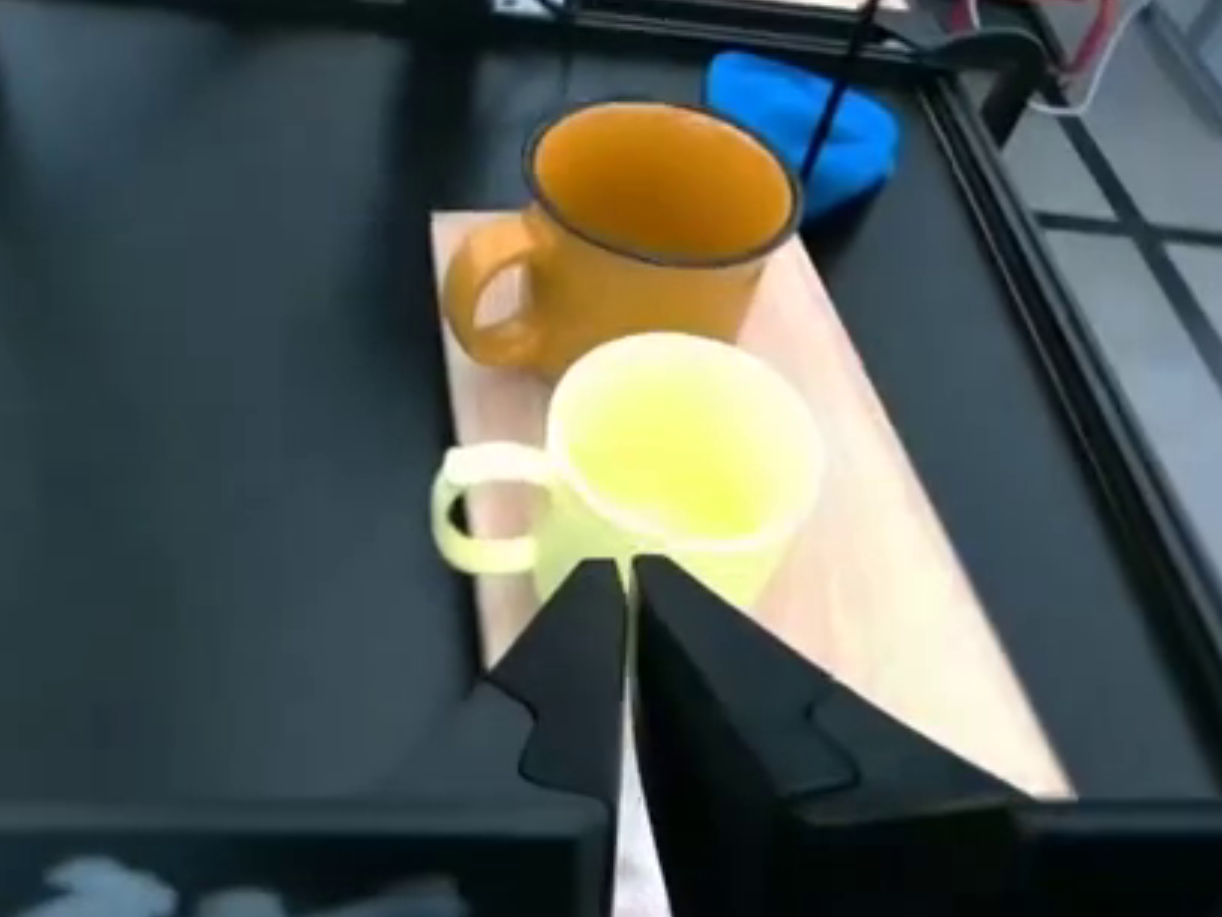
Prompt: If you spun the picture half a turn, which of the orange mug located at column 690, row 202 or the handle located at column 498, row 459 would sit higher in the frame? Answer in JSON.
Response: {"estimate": "the handle"}

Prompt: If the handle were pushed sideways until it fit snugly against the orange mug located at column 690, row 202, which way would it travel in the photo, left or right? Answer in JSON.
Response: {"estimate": "right"}

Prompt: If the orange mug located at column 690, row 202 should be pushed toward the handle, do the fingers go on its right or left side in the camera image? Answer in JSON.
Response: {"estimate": "right"}

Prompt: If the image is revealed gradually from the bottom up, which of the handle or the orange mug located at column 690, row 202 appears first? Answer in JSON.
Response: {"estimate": "the handle"}

